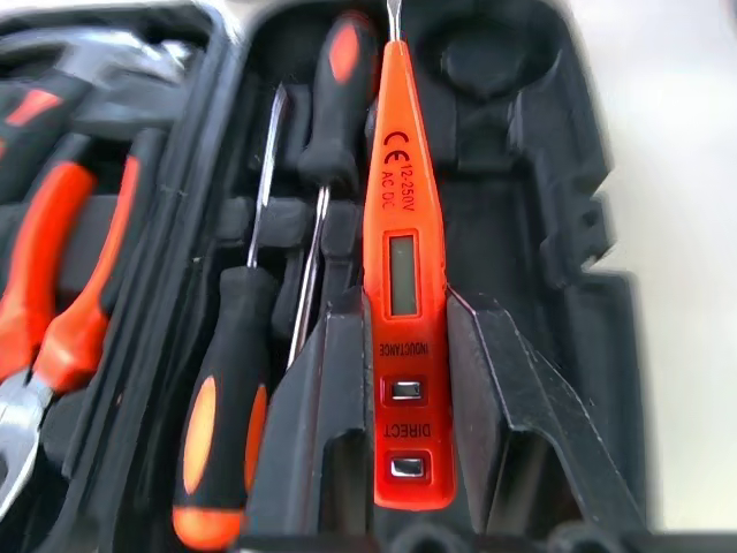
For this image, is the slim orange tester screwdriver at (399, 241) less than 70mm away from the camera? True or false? false
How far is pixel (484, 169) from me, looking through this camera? 172mm
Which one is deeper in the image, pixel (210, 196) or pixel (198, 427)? pixel (210, 196)
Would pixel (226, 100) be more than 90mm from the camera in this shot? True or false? true
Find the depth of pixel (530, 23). 183mm
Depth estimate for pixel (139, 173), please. 169mm
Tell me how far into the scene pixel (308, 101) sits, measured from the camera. 195mm
